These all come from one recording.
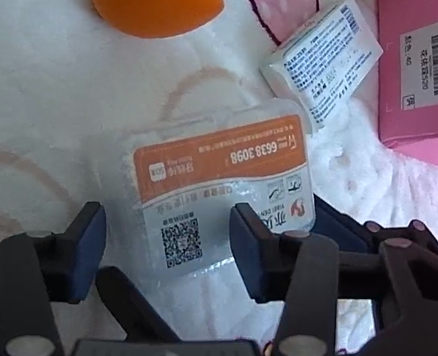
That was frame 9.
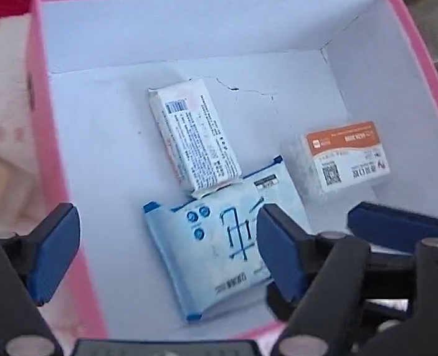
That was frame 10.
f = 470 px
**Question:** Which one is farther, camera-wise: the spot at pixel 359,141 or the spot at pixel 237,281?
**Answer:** The spot at pixel 359,141.

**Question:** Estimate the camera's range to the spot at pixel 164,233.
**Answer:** 30.4 cm.

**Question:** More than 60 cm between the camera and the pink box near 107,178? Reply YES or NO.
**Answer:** NO.

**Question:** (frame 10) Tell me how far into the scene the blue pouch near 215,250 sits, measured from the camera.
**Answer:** 30.8 cm.

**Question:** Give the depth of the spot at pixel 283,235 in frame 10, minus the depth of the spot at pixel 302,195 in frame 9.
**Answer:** -5.9 cm.

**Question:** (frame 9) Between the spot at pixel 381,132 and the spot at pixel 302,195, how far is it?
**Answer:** 11.6 cm.

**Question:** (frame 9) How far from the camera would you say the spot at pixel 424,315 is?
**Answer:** 7.2 cm.

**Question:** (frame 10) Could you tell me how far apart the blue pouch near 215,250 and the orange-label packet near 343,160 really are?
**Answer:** 13.0 cm.

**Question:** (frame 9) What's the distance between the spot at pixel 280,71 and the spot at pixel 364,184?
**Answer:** 9.6 cm.

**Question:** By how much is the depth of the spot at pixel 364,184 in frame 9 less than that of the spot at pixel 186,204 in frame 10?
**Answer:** 5.1 cm.

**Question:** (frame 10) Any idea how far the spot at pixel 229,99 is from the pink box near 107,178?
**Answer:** 12.1 cm.

